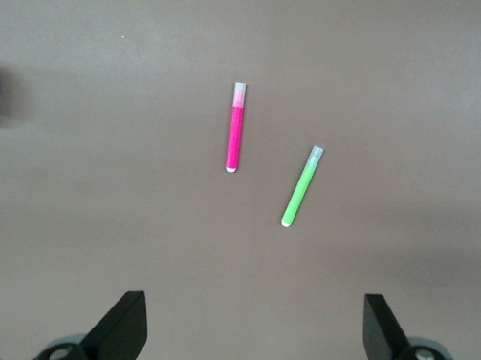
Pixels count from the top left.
From the lens, the magenta-pink pen at pixel [239, 86] is about 21.2 inches away.
On the wrist cam picture, the green pen at pixel [316, 153] is away from where the fingers aim, vertically, by 1.5 inches up.
The lateral move that lines the hand up with the magenta-pink pen at pixel [239, 86] is 1.9 inches left.
